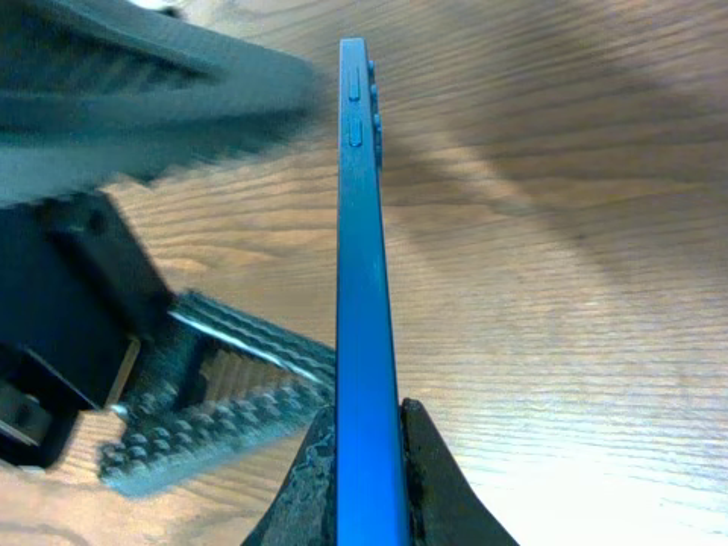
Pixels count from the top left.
How far does the camera sit from the spot at pixel (604, 316)? Measure in inches. Round it.
10 in.

Looking at this photo, is the spot at pixel (402, 65) farther from the camera than the spot at pixel (382, 328)?
Yep.

Is the spot at pixel (263, 102) less than 4.9 in away from where the picture was taken?
Yep.

how far away is the spot at pixel (499, 417) from the camera in this shot
Measure in inches. Round it.
10 in.

delta depth the spot at pixel (200, 225) vs the spot at pixel (633, 99)? Measure in inches. Round it.
6 in.

Between the spot at pixel (263, 102) and the spot at pixel (633, 99), what's the distance? Measure in inches. Round it.
10 in.

